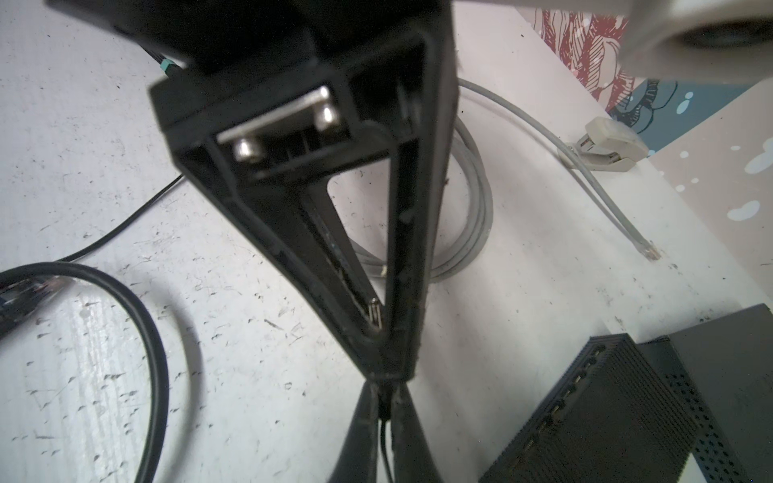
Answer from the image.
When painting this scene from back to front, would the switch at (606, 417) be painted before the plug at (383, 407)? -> yes
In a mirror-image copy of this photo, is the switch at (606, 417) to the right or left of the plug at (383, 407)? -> left
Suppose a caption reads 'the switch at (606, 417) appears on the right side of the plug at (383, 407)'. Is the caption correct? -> yes
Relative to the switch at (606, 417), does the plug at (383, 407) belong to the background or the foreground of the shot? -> the foreground
